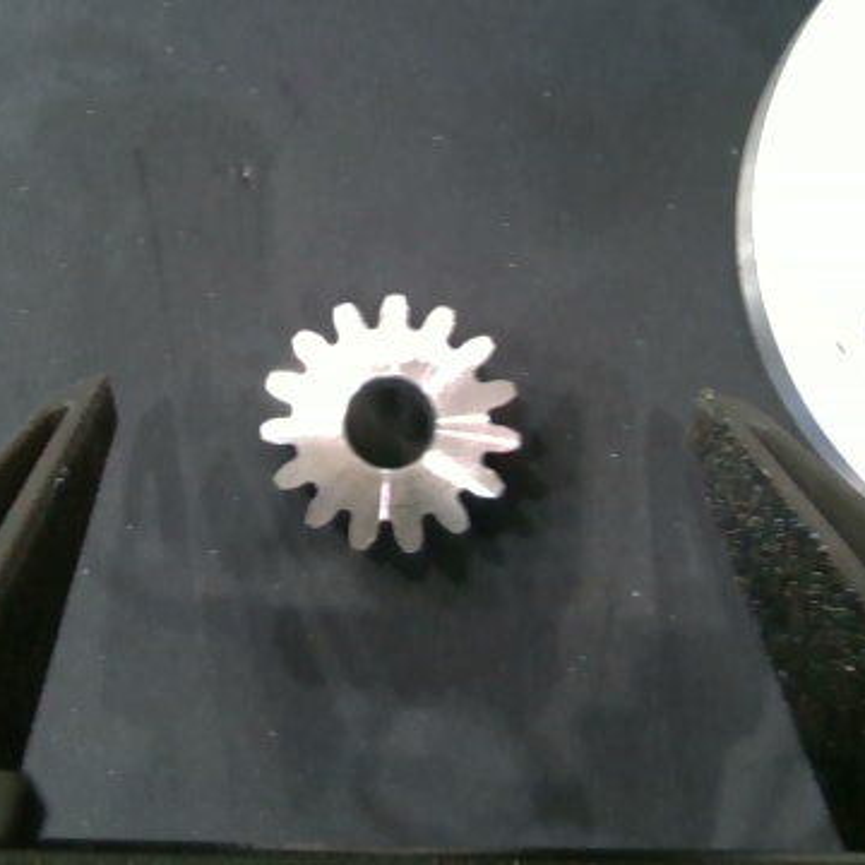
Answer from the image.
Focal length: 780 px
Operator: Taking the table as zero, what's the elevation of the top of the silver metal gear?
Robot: Its top is 2.6 cm up.
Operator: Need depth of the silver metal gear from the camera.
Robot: I'd estimate 12.9 cm.
